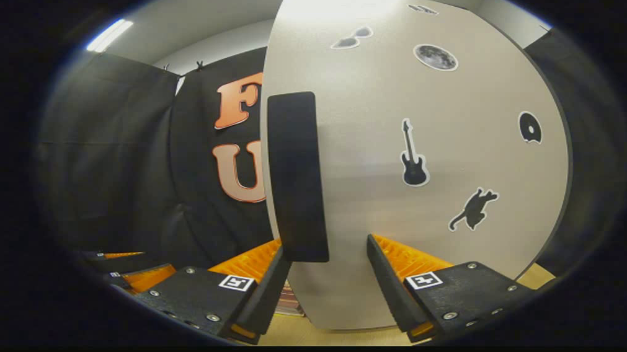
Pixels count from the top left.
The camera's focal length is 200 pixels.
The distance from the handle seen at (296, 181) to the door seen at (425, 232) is twelve centimetres.
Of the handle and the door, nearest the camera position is the handle.
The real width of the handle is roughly three centimetres.
